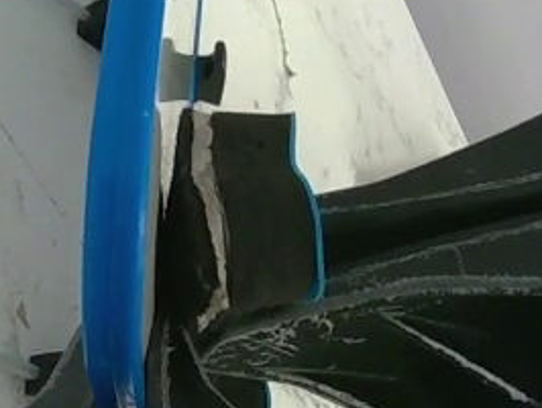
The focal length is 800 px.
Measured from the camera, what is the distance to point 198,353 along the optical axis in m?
0.146

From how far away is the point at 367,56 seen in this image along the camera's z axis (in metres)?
0.624

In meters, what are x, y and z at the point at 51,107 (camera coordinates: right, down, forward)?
(-0.084, -0.037, 0.298)

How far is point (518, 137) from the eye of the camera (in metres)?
0.171

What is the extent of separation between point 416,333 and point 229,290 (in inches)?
2.05

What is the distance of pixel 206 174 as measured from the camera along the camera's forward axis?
12.9 cm

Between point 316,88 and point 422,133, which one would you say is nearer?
point 316,88

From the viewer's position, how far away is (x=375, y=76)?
0.627 metres

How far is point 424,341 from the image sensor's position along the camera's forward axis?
16.8cm

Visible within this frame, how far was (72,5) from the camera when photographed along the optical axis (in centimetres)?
32.2

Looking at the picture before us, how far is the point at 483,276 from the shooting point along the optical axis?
0.500ft

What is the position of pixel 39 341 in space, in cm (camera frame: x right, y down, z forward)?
(-7.8, 4.7, 26.1)

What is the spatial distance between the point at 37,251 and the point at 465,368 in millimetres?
155

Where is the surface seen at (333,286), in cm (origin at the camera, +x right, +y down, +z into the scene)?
(1.1, 1.5, 15.0)

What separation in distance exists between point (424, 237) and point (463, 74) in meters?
0.694

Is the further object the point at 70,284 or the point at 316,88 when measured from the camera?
the point at 316,88

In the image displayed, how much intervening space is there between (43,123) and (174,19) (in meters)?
0.122

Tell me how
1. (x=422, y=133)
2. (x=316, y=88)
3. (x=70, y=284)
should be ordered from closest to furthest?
(x=70, y=284), (x=316, y=88), (x=422, y=133)

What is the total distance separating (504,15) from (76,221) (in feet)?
1.961

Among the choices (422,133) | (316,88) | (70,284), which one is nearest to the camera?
(70,284)

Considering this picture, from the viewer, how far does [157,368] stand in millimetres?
116

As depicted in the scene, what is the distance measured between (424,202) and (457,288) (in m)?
0.018
